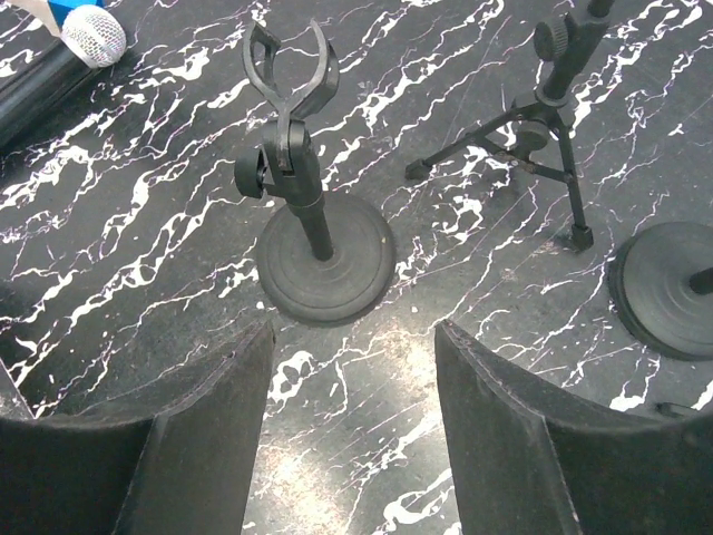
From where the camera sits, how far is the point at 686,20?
41.0 centimetres

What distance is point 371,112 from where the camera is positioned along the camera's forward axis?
404 millimetres

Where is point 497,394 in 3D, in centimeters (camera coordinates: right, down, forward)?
(2.7, 2.4, 8.4)

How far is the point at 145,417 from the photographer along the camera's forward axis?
0.217 ft

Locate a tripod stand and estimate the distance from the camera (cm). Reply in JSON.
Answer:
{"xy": [552, 112], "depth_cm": 28.6}

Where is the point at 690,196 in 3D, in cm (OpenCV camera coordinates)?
(28.1, -6.3, 36.4)

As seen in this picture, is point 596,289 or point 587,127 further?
point 587,127

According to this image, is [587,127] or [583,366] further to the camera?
[587,127]

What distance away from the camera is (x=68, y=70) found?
40.7 cm

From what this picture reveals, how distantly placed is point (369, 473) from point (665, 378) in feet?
0.769

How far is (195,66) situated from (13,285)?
0.864 feet

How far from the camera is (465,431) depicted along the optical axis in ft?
0.347

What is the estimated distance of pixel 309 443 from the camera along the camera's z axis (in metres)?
0.330

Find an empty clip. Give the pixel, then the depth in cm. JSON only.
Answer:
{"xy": [291, 61], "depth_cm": 42.5}

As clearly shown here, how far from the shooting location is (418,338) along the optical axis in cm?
34.6

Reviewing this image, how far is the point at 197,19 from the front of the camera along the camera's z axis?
446 millimetres

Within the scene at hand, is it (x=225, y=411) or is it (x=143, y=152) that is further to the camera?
(x=143, y=152)

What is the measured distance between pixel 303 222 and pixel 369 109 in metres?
0.187

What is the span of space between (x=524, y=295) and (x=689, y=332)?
11.8cm
